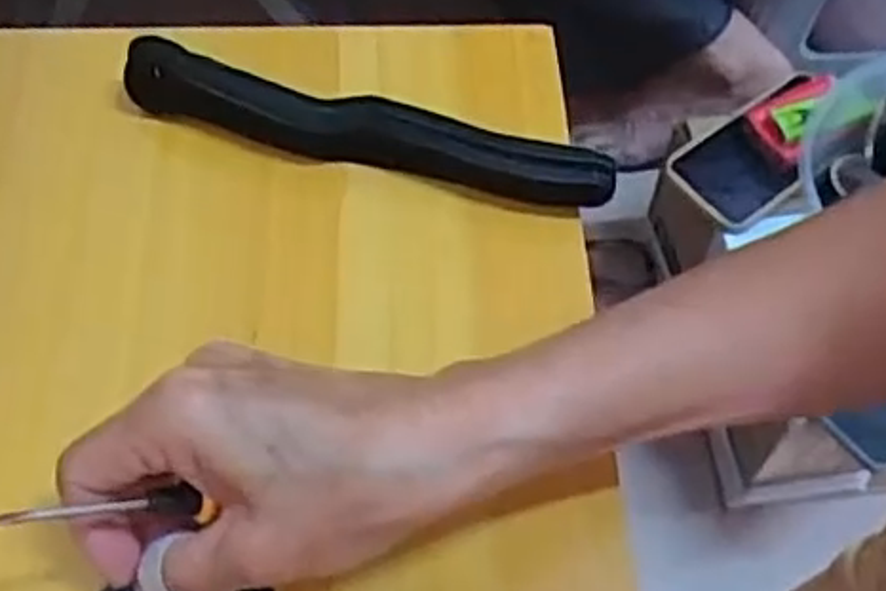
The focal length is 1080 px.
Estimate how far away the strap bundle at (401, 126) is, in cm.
42.7
